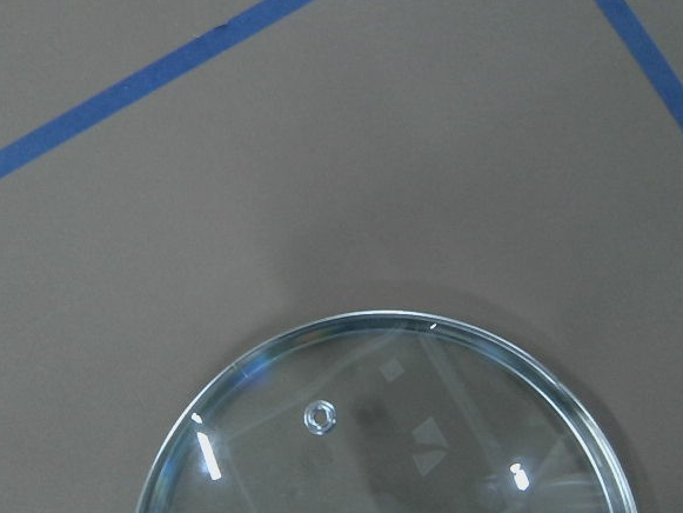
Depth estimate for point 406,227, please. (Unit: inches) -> 8.3 in.
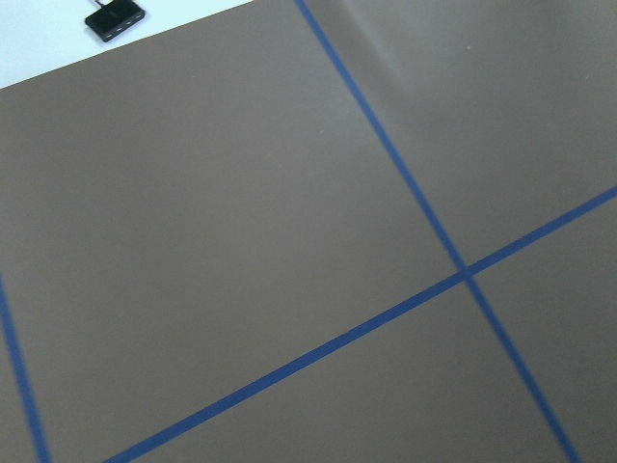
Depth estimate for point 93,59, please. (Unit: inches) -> 18.8 in.
